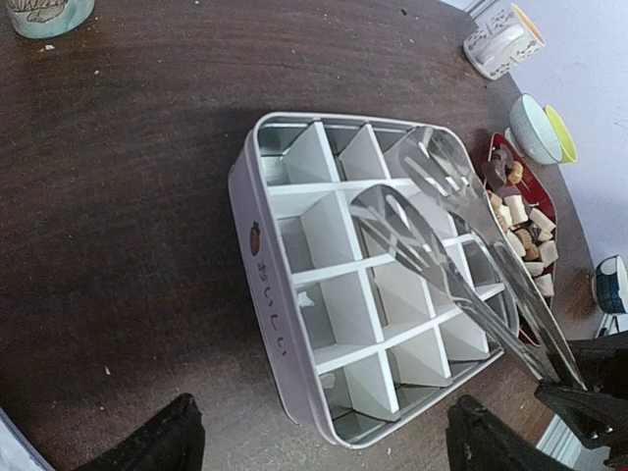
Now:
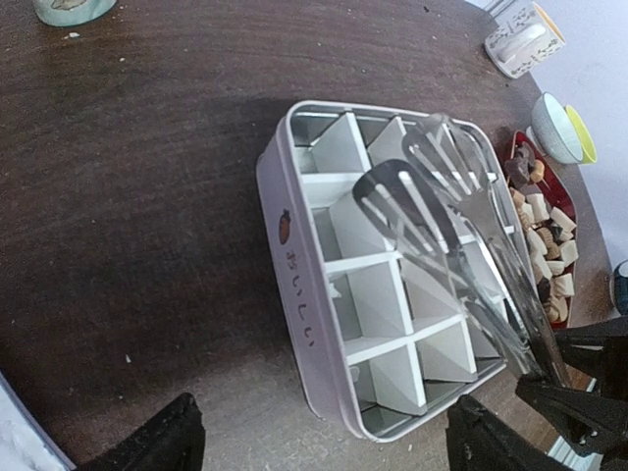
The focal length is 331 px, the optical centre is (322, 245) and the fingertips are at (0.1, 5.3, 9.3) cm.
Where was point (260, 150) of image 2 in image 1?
[232, 162]
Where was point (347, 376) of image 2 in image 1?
[318, 385]
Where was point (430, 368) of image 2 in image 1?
[406, 373]
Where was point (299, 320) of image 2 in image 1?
[272, 330]
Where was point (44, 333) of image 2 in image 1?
[26, 347]
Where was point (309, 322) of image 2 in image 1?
[281, 332]
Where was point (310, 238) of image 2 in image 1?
[278, 251]
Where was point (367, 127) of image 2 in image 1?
[339, 134]
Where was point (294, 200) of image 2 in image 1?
[262, 213]
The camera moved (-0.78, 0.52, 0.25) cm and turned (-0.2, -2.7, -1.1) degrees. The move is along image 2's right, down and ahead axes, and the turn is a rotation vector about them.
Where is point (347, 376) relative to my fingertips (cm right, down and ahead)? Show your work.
Same point in image 1: (318, 385)
Lens distortion: too large to triangulate
Estimated depth: about 13.8 cm
Right of the camera: about 1.1 cm
Down from the camera: about 5.8 cm
Offset = (right, down, depth) - fingertips = (1.1, 5.8, 13.8) - (0.1, 5.3, 9.3) = (1.0, 0.5, 4.5) cm
Would the fingertips close on that exact spot? no
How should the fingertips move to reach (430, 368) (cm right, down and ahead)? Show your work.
Same point in image 1: (406, 373)
Lens distortion: too large to triangulate
Estimated depth: about 20.3 cm
Right of the camera: about 7.2 cm
Down from the camera: about 8.2 cm
Offset = (right, down, depth) - fingertips = (7.2, 8.2, 20.3) - (0.1, 5.3, 9.3) = (7.1, 2.9, 11.0) cm
Would the fingertips close on that exact spot? no
